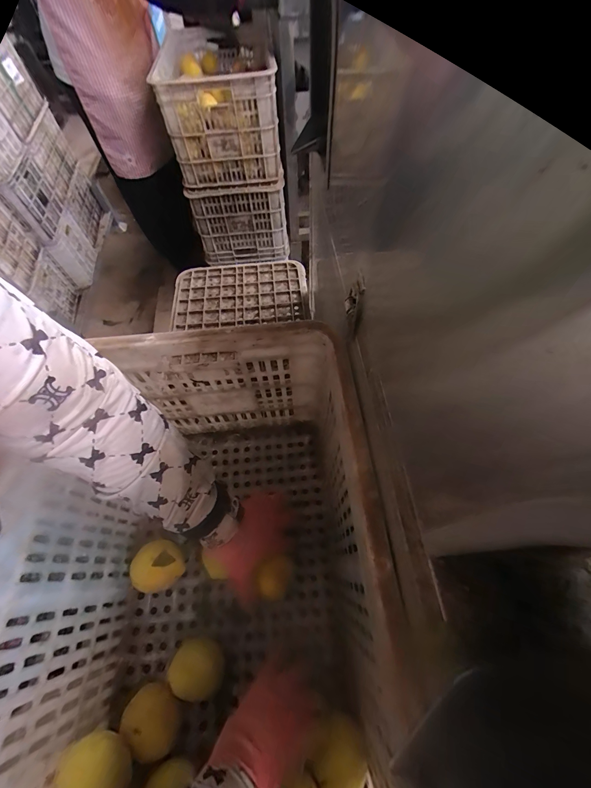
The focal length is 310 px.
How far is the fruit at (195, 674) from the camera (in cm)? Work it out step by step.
Edge pixels: (195, 637), (195, 703)
Physical size ~ 8.7 cm
Apparent size = 703 - 637 = 66 px
Distance = focal length * physical size / apparent size = 310 * 8.7 / 66 = 40.9 cm
